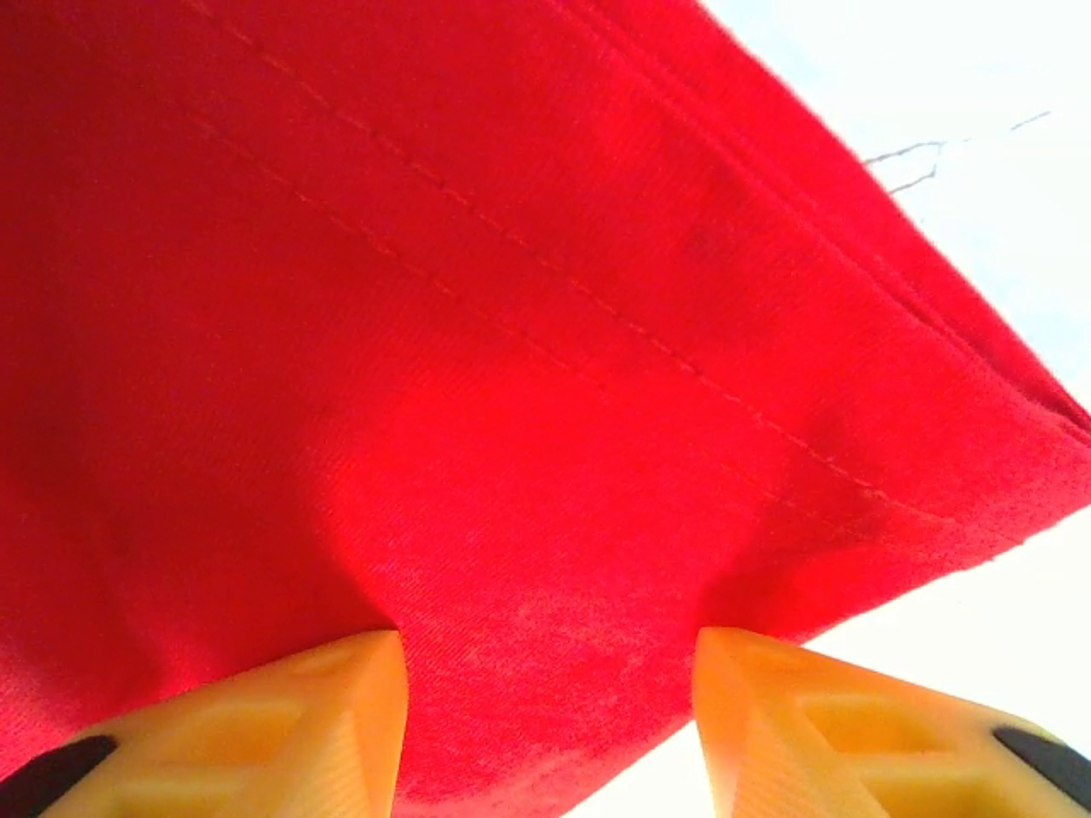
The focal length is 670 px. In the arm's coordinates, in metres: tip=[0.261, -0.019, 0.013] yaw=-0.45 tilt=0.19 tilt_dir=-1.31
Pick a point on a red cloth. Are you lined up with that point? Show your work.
Red cloth: pixel (486, 328)
Spot straight below the gripper: (548, 663)
Error right in the image ~ -0.006 m
Error up in the image ~ 0.052 m
Image right, in the arm's axes = (cos(yaw), sin(yaw)) = (cos(-0.45), sin(-0.45)) = (0.900, -0.435)
Image up, in the arm's axes = (-sin(yaw), cos(yaw)) = (0.435, 0.900)
Move = error right * image right + error up * image up = -0.006 * (0.900, -0.435) + 0.052 * (0.435, 0.900) = (0.017, 0.049) m
New position = tip + move = (0.261, -0.019) + (0.017, 0.049) = (0.278, 0.030) m
Length of the move = sqrt(0.017**2 + 0.049**2) = 0.052 m
Lined up (within 0.02 m)? 0.052 >= 0.02, so no
